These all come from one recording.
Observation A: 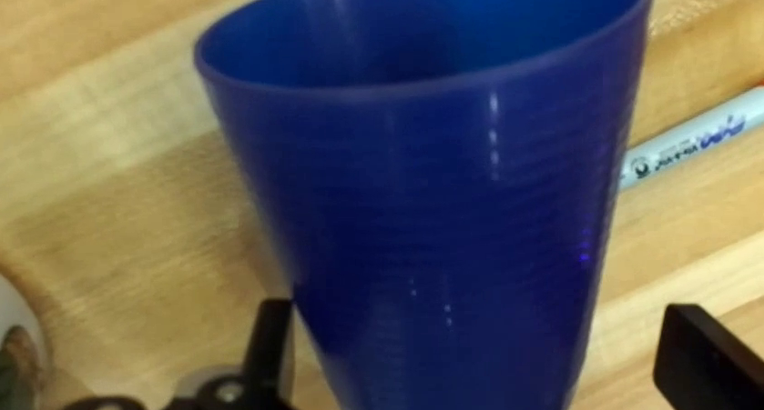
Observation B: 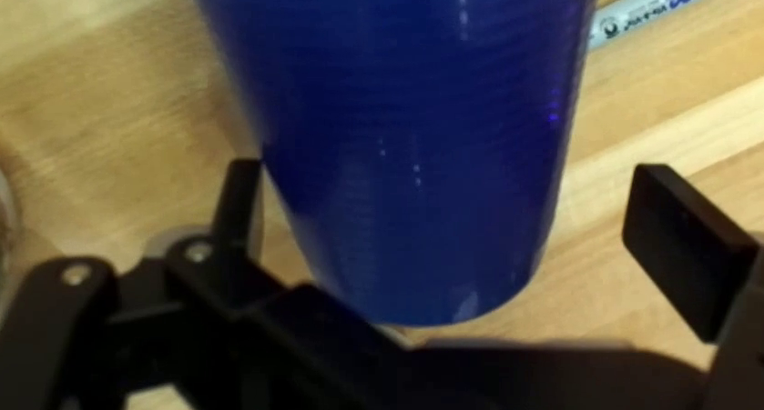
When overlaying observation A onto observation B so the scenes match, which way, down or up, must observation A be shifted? Up.
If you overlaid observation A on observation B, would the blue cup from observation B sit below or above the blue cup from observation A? Above.
